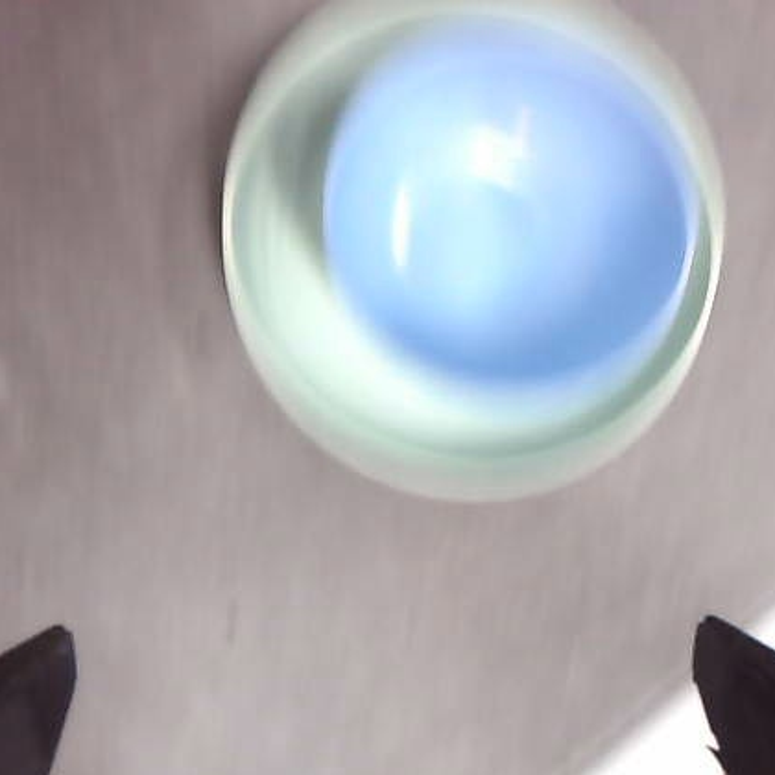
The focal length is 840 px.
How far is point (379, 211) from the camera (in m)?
0.34
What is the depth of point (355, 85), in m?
0.34
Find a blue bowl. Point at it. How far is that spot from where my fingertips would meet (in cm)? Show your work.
Where the fingertips would meet: at (395, 645), depth ≈ 12.3 cm
Blue bowl: at (512, 220), depth ≈ 35.1 cm
Forward = object depth - fingertip depth = 35.1 - 12.3 = 22.8 cm
Right of the fingertips ≈ 5.1 cm
Down from the fingertips ≈ -12.3 cm
Total distance = √(forward² + right² + down²) = √(22.8² + 5.1² + (-12.3)²) = 26.4 cm
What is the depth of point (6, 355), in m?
0.33
